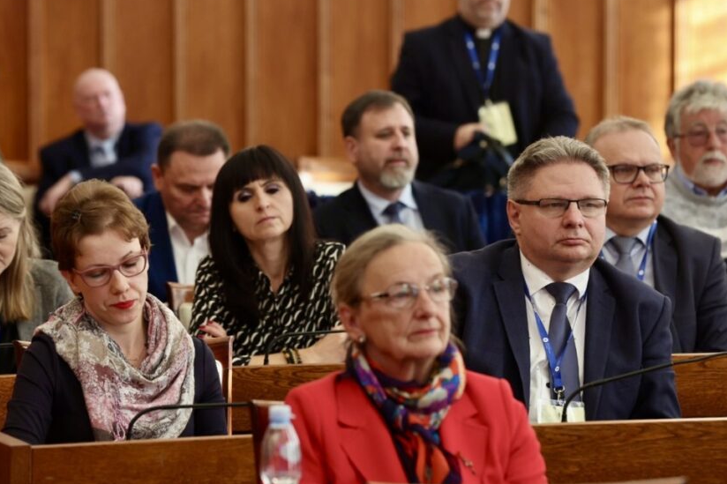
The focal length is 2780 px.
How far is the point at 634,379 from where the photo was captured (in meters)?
6.64

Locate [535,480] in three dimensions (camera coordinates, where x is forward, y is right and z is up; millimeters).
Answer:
(5030, 312, -432)

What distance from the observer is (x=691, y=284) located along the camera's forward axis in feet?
27.2

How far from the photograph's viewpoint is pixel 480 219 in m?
11.8

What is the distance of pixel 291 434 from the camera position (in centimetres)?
459

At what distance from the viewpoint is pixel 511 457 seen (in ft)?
16.6

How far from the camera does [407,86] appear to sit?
12.8 m

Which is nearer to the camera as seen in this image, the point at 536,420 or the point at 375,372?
the point at 375,372

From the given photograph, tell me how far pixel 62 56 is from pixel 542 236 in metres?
9.74

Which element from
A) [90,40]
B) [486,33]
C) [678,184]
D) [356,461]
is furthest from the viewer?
[90,40]

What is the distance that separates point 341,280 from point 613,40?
37.9 feet

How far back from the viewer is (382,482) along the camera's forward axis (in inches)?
192

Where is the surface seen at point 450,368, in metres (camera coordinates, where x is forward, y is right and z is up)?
(4.97, 0.16, -0.23)

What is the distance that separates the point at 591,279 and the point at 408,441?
195 centimetres

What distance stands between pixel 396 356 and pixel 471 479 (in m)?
0.26

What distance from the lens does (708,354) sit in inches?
276

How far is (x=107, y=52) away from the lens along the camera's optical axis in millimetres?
16137

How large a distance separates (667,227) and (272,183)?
1.22m

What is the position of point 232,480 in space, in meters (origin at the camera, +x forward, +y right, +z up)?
(5.75, -0.27, -0.49)

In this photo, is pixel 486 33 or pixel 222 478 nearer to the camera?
pixel 222 478

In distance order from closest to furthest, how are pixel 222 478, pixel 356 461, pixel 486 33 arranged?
pixel 356 461 < pixel 222 478 < pixel 486 33

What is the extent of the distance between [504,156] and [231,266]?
3.94 metres

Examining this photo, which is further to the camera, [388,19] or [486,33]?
[388,19]
